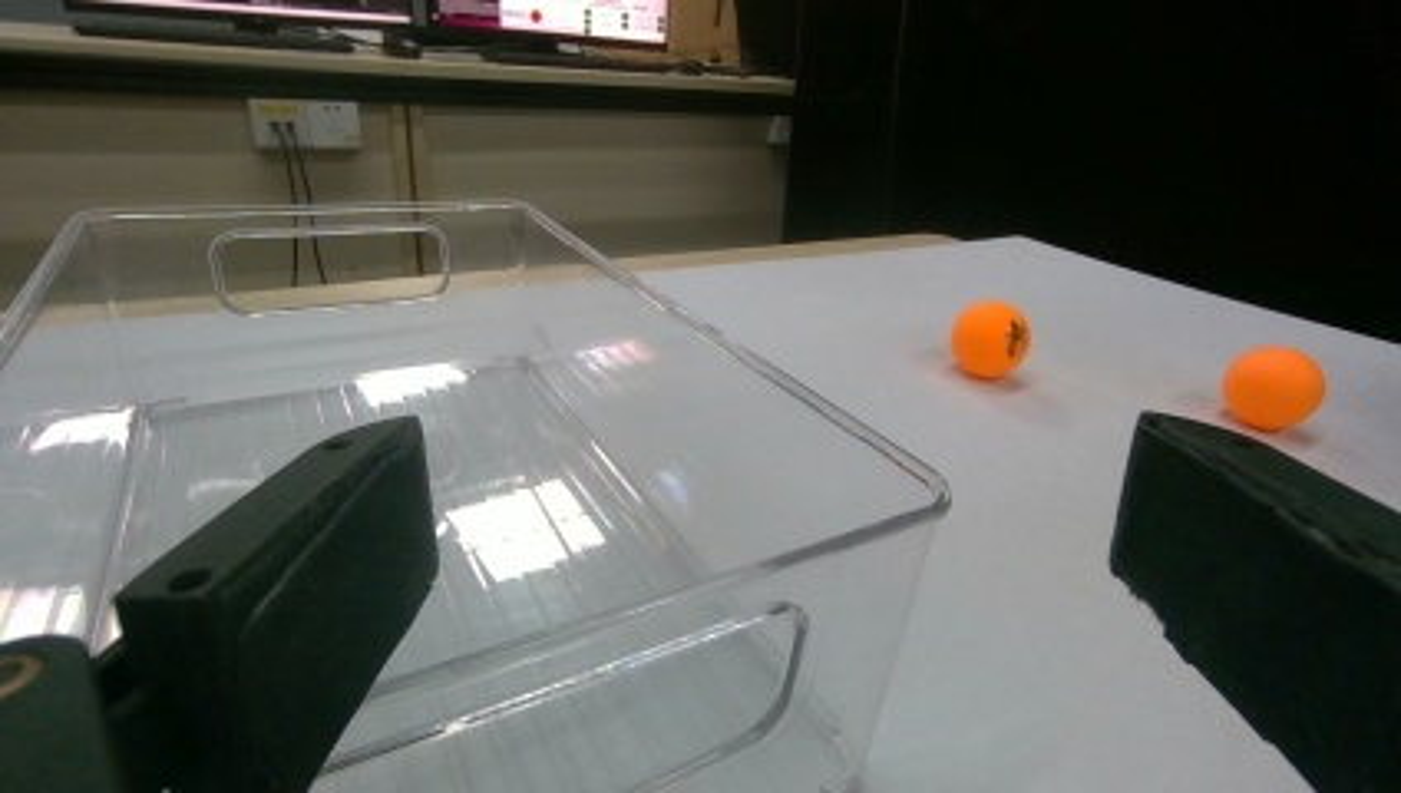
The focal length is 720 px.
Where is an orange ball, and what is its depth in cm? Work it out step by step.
Pixel: (1270, 384)
Endpoints: (1273, 348), (1273, 431)
Apparent size = 431 − 348 = 83 px
True size ≈ 4.0 cm
Distance = focal length × true size / apparent size = 720 × 4.0 / 83 = 34.7 cm
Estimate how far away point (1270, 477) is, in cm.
6.6
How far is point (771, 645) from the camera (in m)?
0.12
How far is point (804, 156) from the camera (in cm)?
142.8
